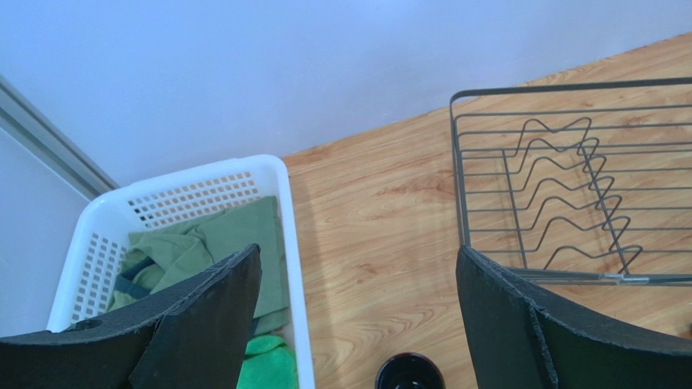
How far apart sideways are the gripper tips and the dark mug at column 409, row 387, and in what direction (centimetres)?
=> Right: 4.9cm.
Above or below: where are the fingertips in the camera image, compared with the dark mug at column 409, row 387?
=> Above.
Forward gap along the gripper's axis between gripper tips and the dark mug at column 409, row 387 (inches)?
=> 0.9in.
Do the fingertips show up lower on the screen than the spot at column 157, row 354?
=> No.
